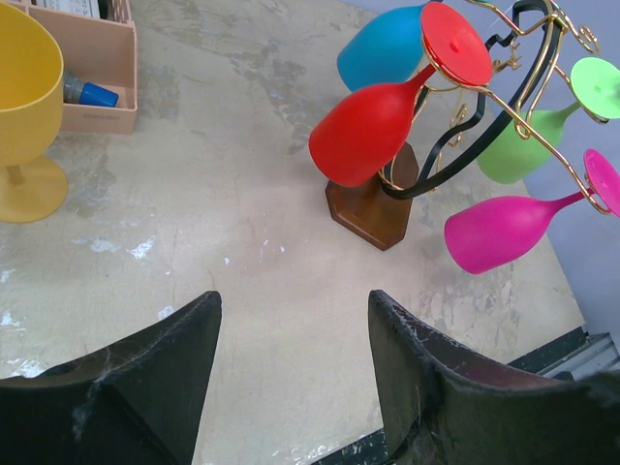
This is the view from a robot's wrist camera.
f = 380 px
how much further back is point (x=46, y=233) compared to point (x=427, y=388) 26.3 centimetres
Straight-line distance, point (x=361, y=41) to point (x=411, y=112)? 13.9 centimetres
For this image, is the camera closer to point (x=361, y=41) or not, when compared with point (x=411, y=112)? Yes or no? no
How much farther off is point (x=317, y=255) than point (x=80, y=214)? 12.1 centimetres
